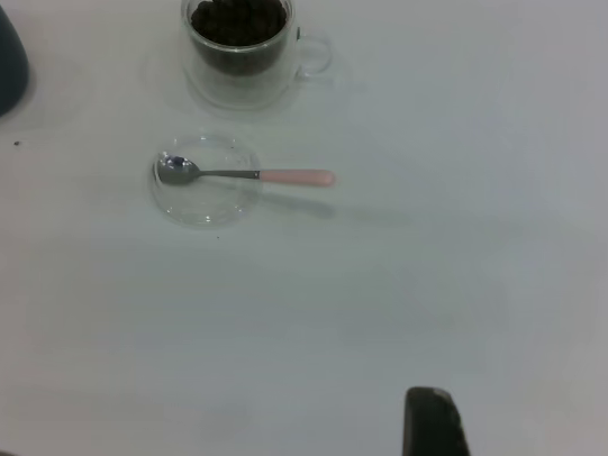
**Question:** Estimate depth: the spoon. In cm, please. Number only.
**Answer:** 54.7

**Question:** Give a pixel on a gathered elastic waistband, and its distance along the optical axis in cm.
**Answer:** no gathered elastic waistband in view

